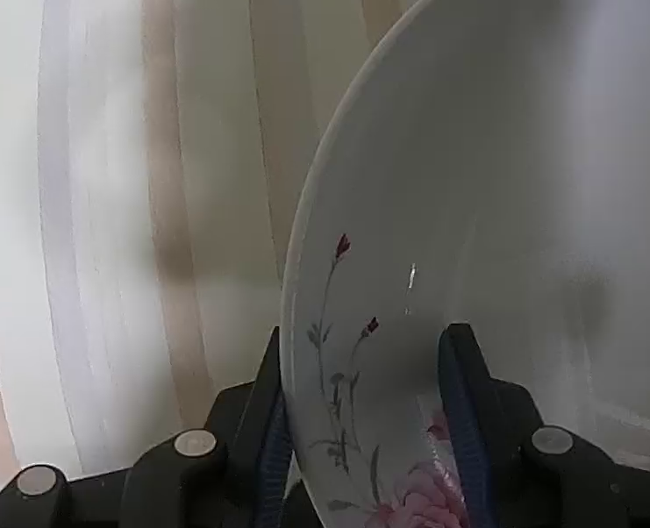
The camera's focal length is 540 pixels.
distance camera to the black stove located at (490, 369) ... Black stove not found
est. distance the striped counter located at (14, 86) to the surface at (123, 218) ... 0.077 meters
